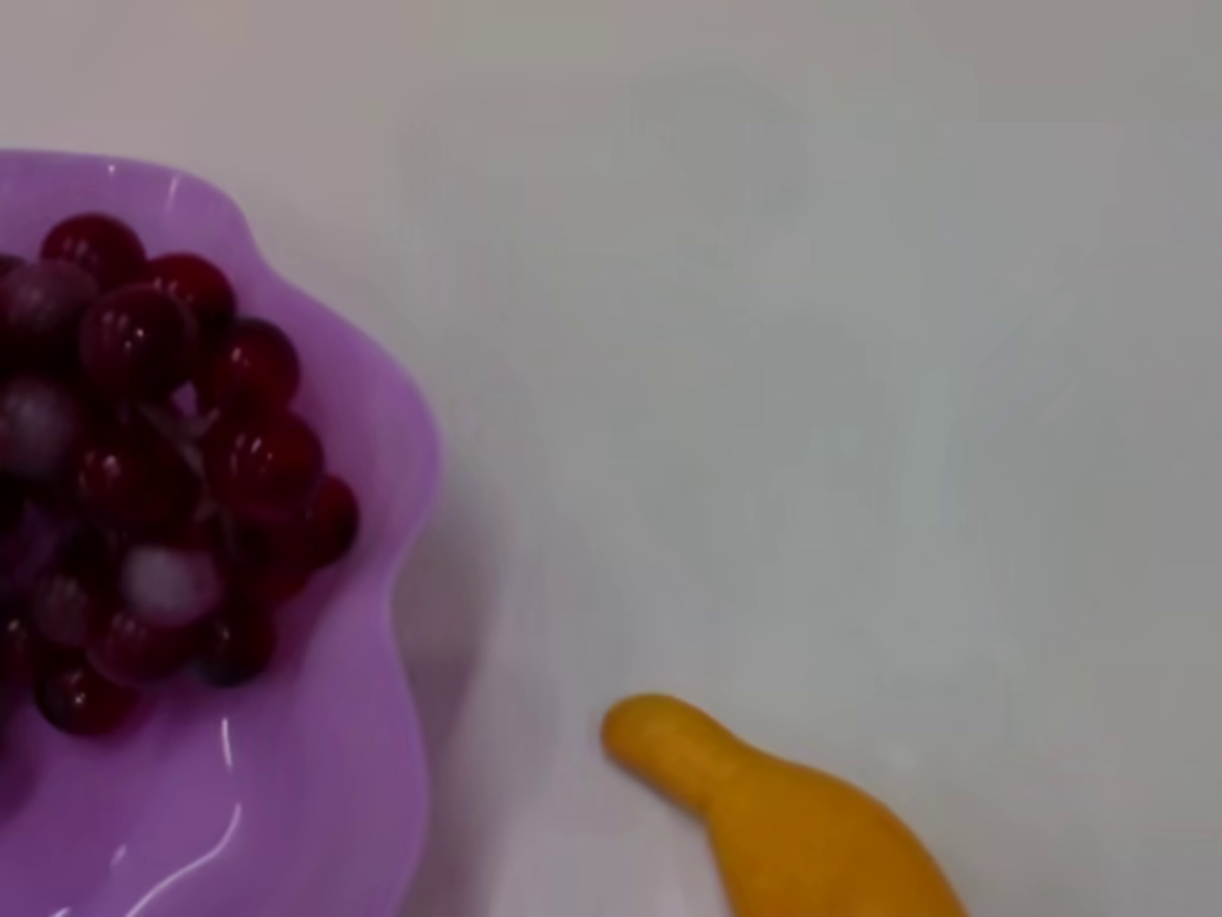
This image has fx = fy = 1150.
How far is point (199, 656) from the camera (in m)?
0.226
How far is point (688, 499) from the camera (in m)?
0.255
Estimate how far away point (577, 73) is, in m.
0.317
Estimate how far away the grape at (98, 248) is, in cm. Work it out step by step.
Physical size ≈ 1.6 cm
Edges: (56, 226), (138, 270)
Apparent size = √((138 - 56)² + (270 - 226)²) = 93 px
Depth = focal length × physical size / apparent size = 1150 × 1.6 / 93 = 19.8 cm
